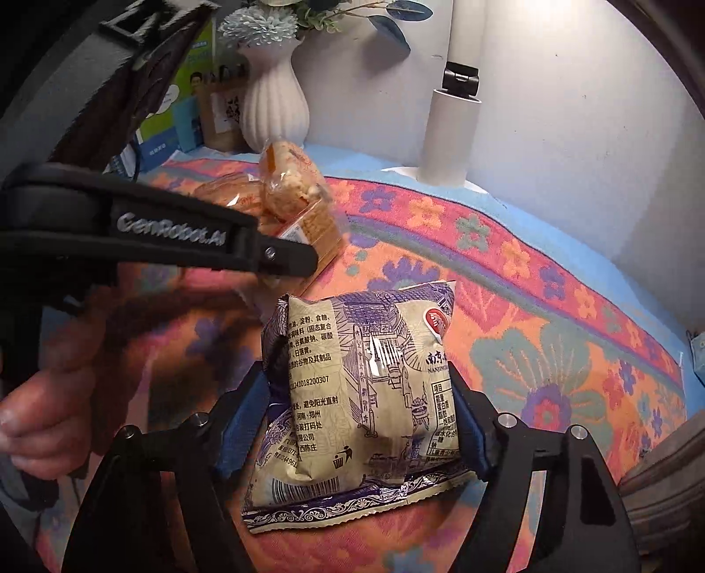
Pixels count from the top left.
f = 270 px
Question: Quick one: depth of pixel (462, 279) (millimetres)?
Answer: About 166 millimetres.

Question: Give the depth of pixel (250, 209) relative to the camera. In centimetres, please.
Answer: About 18.1 centimetres.

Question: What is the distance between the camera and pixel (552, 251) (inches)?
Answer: About 6.8 inches.

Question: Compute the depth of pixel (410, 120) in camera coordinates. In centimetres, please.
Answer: About 27.5 centimetres.

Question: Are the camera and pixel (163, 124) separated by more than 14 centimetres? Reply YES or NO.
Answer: YES.

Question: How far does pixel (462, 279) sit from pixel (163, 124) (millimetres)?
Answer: About 493 millimetres.

